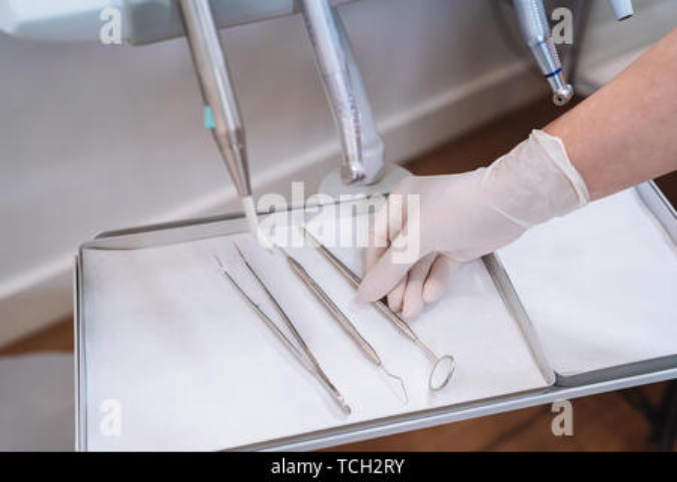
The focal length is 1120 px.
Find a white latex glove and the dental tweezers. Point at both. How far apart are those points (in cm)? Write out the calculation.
White latex glove: pixel (464, 219), depth ≈ 83.1 cm
Dental tweezers: pixel (283, 338), depth ≈ 80.8 cm
Offset in the image plane ≈ 15.8 cm
Depth offset = 83.1 - 80.8 = 2.3 cm
Straight-line distance = √(offset in the image plane² + depth offset²) = √(15.8² + 2.3²) = 16.0 cm
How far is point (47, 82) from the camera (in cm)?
96.6
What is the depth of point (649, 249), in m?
0.88
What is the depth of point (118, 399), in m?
0.77
